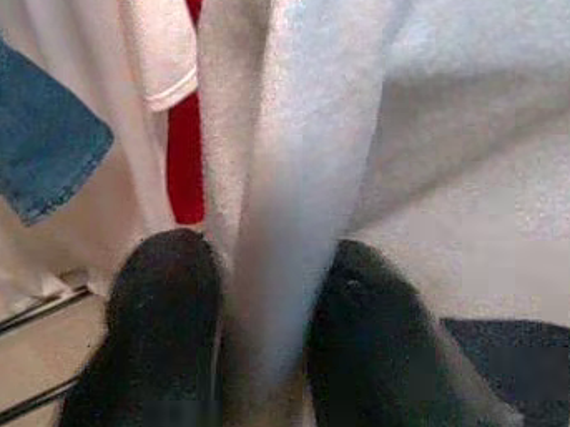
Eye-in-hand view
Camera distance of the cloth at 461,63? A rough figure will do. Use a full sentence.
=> From where the picture was taken, the cloth at 461,63 is about 0.08 meters away.
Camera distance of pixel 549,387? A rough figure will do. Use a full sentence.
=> From where the picture was taken, pixel 549,387 is about 0.13 meters away.
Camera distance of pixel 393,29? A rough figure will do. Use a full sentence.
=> From where the picture was taken, pixel 393,29 is about 0.07 meters away.
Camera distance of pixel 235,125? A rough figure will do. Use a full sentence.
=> From where the picture was taken, pixel 235,125 is about 0.08 meters away.
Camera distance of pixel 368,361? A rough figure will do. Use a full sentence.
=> From where the picture was taken, pixel 368,361 is about 0.07 meters away.
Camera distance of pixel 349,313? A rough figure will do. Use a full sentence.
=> From where the picture was taken, pixel 349,313 is about 0.07 meters away.
